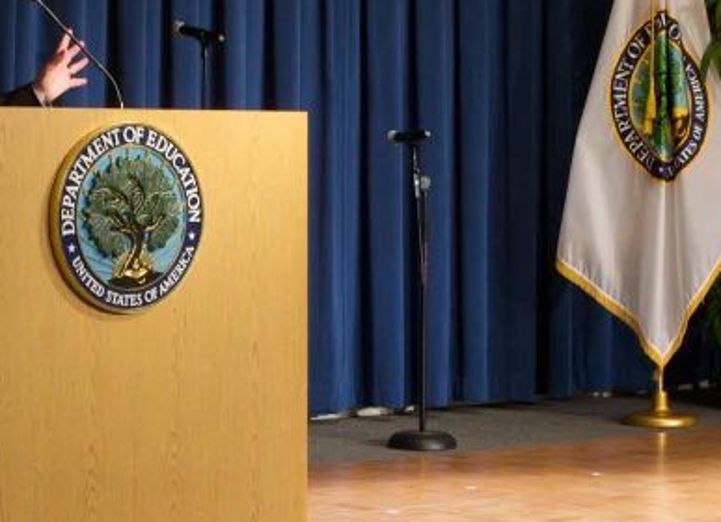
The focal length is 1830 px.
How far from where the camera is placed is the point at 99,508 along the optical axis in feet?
8.73

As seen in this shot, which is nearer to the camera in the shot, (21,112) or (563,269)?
(21,112)

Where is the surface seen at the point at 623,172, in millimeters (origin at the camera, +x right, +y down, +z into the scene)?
(943, -318, 6604)

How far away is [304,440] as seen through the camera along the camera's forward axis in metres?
2.90

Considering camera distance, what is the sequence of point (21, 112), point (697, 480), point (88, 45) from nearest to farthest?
point (21, 112), point (697, 480), point (88, 45)

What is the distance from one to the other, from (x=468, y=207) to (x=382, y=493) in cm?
230

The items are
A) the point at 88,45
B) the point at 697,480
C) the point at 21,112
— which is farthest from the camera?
the point at 88,45

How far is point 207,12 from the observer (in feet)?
20.3

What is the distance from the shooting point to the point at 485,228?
22.4ft

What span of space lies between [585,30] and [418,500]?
317 cm

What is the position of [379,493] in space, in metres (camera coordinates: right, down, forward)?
(0.05, 0.59, 4.68)

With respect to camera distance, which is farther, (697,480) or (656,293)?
(656,293)

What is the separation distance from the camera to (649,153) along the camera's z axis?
6567 millimetres

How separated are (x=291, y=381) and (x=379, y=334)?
12.1 feet

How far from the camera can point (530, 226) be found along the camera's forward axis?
7.04 meters

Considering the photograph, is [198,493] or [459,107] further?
[459,107]

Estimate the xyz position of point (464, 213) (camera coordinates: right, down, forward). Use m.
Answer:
(0.39, -0.18, 6.82)

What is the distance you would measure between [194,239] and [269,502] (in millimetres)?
435

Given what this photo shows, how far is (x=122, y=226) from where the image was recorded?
2663mm

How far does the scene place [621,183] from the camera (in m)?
6.61

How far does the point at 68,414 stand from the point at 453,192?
4.30 meters

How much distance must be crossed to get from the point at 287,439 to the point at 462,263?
13.1ft

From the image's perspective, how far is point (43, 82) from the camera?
3.19m
